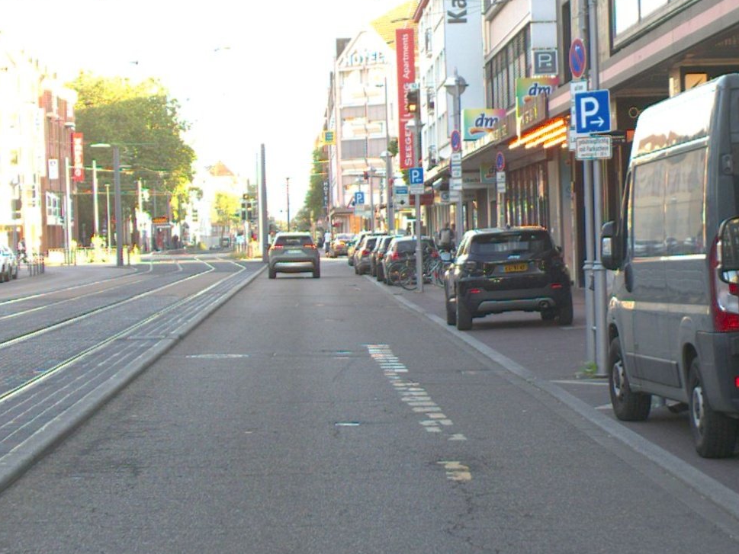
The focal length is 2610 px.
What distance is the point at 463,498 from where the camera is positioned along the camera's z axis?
14.8 metres

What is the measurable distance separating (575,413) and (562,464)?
478 cm

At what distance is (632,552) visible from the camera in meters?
12.5

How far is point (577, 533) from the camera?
43.4ft

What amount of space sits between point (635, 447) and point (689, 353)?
0.77m

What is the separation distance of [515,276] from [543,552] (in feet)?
88.7

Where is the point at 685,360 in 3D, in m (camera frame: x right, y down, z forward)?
(2.16, 0.57, 17.87)

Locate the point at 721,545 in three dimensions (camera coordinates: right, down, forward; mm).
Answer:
(1715, 1302, 12761)

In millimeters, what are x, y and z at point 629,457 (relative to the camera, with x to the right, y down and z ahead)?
(1742, 1201, 17527)

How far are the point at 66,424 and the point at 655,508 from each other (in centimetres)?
641

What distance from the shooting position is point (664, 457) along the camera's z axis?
17.5m

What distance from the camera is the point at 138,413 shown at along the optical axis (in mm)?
21523

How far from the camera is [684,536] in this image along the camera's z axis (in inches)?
516

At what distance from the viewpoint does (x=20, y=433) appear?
1883cm

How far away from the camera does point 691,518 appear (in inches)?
547

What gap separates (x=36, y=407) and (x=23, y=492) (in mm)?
6408

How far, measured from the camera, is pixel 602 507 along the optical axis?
47.3ft

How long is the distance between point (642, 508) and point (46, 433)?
5.85 meters
